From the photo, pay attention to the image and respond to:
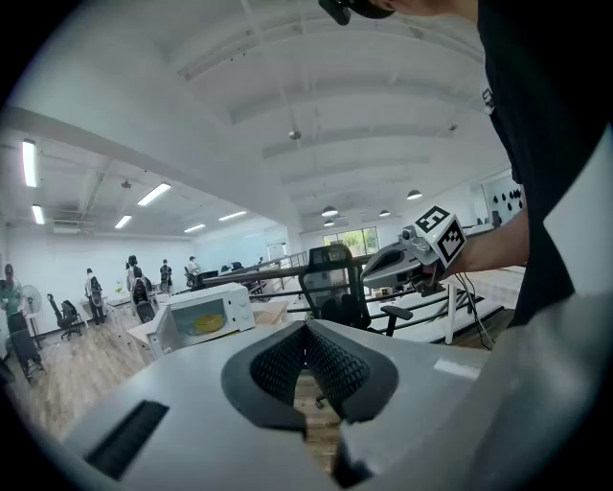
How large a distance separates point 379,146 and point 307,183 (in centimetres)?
241.9

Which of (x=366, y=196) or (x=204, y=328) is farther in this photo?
(x=366, y=196)

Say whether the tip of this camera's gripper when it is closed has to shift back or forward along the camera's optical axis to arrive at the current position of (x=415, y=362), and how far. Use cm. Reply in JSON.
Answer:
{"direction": "back", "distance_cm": 7.0}

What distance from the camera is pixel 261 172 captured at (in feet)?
10.498

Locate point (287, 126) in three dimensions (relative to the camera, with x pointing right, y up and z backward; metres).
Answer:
(-0.365, 2.362, -2.366)

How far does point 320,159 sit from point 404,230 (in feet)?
13.402

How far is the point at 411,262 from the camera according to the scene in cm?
20.3

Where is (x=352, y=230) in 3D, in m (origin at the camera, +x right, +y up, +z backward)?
(2.155, 0.684, -6.470)

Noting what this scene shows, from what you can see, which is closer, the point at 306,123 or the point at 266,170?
the point at 306,123

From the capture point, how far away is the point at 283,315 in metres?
1.041

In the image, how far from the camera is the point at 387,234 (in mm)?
6276

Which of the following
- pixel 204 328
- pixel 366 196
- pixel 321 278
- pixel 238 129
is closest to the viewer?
pixel 204 328

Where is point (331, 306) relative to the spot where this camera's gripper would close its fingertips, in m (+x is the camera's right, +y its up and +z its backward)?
(0.178, -0.390, -0.884)

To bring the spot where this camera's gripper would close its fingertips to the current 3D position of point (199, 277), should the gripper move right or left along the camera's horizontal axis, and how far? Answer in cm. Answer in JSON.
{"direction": "left", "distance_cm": 131.3}

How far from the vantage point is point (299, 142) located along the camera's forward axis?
2941 mm

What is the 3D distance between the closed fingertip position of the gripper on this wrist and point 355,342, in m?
0.049

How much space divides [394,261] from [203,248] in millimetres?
7266

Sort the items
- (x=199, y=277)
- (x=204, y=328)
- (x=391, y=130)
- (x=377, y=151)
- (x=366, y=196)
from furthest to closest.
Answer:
(x=366, y=196) → (x=377, y=151) → (x=391, y=130) → (x=199, y=277) → (x=204, y=328)

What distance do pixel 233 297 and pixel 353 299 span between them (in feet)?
2.715

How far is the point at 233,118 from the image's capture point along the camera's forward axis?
6.138 ft

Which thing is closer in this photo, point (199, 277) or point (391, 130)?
point (199, 277)

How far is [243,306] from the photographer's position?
0.740 m

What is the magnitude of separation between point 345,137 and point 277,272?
3.498 m

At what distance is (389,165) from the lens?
3873 millimetres

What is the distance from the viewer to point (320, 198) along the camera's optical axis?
5353 millimetres

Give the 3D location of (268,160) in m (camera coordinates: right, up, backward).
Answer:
(-0.973, 2.194, -3.357)

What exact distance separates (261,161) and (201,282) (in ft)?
10.113
